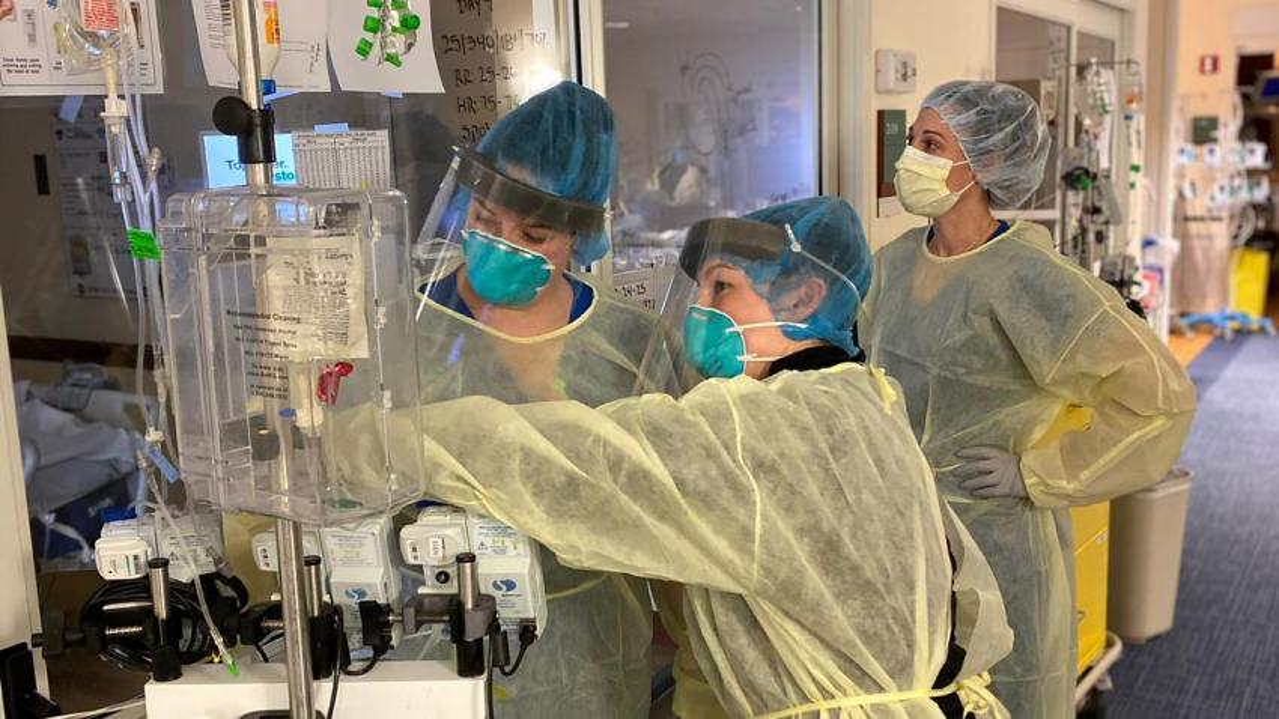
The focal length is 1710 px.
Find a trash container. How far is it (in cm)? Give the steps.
Location: (1147, 557)
Edges: (1132, 641), (1174, 468)
Apparent span = √((1174 - 1132)² + (641 - 468)²) = 178 px
Physical span ≈ 48.0 cm
Depth = focal length × physical span / apparent span = 1710 × 48.0 / 178 = 461.1 cm
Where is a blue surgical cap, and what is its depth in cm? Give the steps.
Location: (560, 151)
Edges: (531, 98), (607, 251)
Apparent span = √((607 - 531)² + (251 - 98)²) = 171 px
Physical span ≈ 24.4 cm
Depth = focal length × physical span / apparent span = 1710 × 24.4 / 171 = 244.0 cm
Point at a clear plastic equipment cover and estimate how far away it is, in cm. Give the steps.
Location: (291, 348)
Edges: (273, 188), (312, 522)
Apparent span = √((312 - 273)² + (522 - 188)²) = 336 px
Physical span ≈ 39.0 cm
Depth = focal length × physical span / apparent span = 1710 × 39.0 / 336 = 198.5 cm
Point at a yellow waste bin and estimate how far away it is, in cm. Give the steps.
Location: (1091, 579)
Edges: (1082, 673), (1093, 504)
Apparent span = √((1093 - 1082)² + (673 - 504)²) = 169 px
Physical span ≈ 41.9 cm
Depth = focal length × physical span / apparent span = 1710 × 41.9 / 169 = 424.0 cm
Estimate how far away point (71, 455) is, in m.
3.998
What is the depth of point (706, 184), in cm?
572.1
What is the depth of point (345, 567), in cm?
211.2
